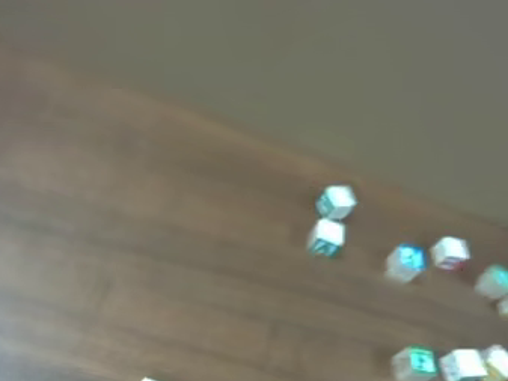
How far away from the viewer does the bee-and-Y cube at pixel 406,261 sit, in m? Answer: 0.585 m
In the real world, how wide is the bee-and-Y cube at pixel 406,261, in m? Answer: 0.046 m
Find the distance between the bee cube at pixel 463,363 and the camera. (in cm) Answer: 52.5 cm
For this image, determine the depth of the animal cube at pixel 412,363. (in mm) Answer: 500 mm
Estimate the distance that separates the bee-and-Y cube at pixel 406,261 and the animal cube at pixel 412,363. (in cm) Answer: 13.5 cm
